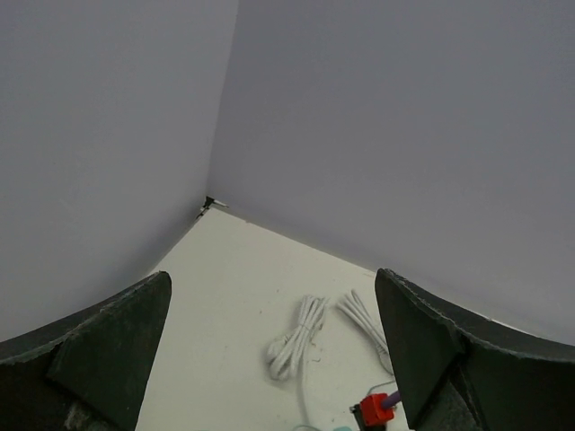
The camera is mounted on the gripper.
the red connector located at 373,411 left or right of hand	right
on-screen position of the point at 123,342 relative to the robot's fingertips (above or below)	below
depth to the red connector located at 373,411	260mm
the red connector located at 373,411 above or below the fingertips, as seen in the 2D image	below
